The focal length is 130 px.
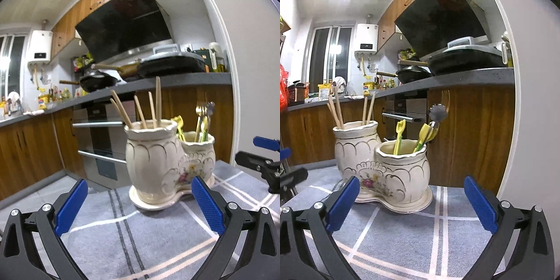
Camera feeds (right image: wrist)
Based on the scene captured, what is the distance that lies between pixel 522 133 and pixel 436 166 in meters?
0.461

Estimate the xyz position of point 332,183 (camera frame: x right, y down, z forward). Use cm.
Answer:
(-22.3, 11.2, 27.4)

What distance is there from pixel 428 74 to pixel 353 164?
43.84 inches

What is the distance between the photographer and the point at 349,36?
152.4 centimetres

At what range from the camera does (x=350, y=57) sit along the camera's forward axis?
161.3 centimetres

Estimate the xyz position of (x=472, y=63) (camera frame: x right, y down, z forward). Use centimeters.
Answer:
(17.3, -24.6, 35.0)

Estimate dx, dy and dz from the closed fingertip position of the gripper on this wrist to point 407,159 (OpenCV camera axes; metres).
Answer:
(-0.009, -0.012, 0.048)

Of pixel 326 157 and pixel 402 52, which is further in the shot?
pixel 402 52

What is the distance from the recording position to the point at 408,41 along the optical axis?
1.341 meters

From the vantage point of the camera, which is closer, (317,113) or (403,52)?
(317,113)

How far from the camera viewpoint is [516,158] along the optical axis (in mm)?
202

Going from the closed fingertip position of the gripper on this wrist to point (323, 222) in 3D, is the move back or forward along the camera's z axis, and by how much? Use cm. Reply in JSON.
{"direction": "back", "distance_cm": 8.1}

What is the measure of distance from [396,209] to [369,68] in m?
2.133

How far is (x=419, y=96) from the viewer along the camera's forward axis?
733mm

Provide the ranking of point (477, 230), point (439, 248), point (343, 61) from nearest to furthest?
point (439, 248), point (477, 230), point (343, 61)

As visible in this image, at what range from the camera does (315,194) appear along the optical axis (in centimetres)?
21.9

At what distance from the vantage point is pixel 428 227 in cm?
18.4

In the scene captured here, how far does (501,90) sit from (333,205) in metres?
0.405

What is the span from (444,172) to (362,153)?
44.1cm

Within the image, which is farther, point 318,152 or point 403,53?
point 403,53

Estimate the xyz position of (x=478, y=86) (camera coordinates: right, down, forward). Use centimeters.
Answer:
(18.3, -16.3, 35.7)

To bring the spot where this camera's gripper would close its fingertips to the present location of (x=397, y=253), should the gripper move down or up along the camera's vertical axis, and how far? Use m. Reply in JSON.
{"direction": "down", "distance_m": 0.120}

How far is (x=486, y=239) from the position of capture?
0.144 m

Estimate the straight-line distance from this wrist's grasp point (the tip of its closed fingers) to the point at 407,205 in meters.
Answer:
0.101

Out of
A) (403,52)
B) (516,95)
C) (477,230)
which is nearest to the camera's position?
(477,230)

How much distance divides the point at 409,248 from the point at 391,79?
1937 mm

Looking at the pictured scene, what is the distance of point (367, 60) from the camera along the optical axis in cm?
169.7
